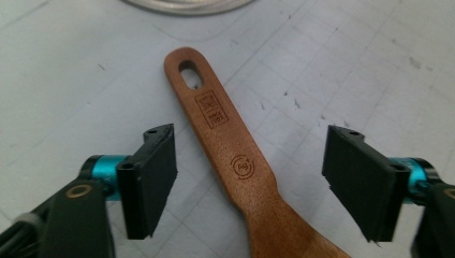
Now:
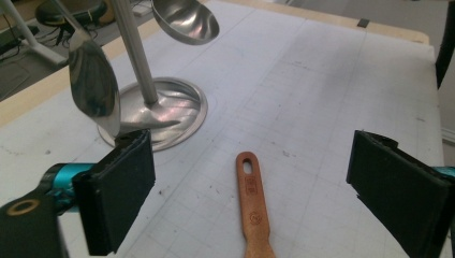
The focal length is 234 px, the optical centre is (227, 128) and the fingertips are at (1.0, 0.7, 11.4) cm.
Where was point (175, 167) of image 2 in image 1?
[224, 48]
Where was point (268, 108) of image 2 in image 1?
out of view
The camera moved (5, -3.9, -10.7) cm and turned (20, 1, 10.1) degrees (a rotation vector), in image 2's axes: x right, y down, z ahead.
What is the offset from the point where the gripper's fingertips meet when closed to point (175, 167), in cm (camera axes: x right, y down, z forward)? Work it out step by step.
In image 1: (224, 48)
Lens distortion: small
With the camera's turn undone = (224, 48) rotated by (-20, -1, -10.1) degrees = (214, 134)
Shift in x = 214 - 175 = 39 px
Pixels from centre = 214 - 227 = -13 px
Depth = (focal length × move right - pixels from centre × move ahead) / shift = (234 × 5 - (-13) × (-10.7)) / 39 = (1170 - 139.1) / 39 = 1030.9 / 39 = 26.4 cm
Right of the camera = (x - centre x) × depth / focal length = (175 - 227) × 26.4 / 234 = -5.9 cm
Down from the camera = (y - centre y) × depth / focal length = (167 - 128) × 26.4 / 234 = 4.4 cm
Offset = (right, down, depth) - fingertips = (-5.9, 4.4, 26.4) - (1.0, 0.7, 11.4) = (-6.9, 3.7, 15.0) cm
Would the fingertips close on that exact spot? no
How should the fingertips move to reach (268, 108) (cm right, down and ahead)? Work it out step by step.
In image 1: out of view, so can't triangulate
Depth ≈ 32.7 cm
Right of the camera = (x - centre x) × depth / focal length = (268 - 227) × 32.7 / 234 = 5.7 cm
Down from the camera = (y - centre y) × depth / focal length = (108 - 128) × 32.7 / 234 = -2.8 cm
Offset = (right, down, depth) - fingertips = (5.7, -2.8, 32.7) - (1.0, 0.7, 11.4) = (4.7, -3.5, 21.3) cm
Would the fingertips close on that exact spot? no
